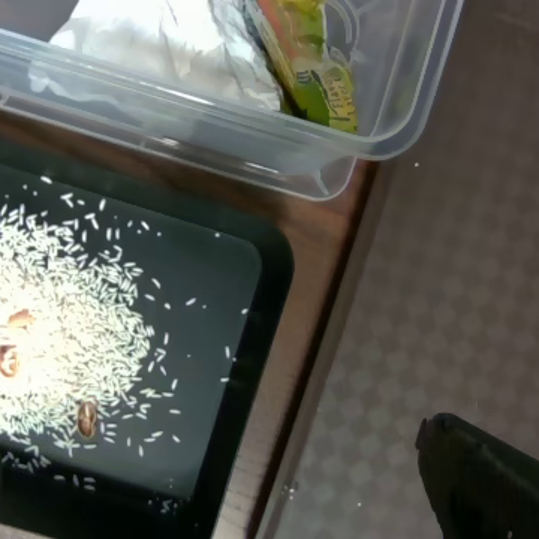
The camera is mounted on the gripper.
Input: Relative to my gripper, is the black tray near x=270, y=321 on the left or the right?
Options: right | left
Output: right
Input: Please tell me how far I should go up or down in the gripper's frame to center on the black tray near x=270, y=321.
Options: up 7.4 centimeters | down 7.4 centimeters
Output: down 7.4 centimeters
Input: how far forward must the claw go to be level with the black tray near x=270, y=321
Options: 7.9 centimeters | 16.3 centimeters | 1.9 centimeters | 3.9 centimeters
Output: 16.3 centimeters
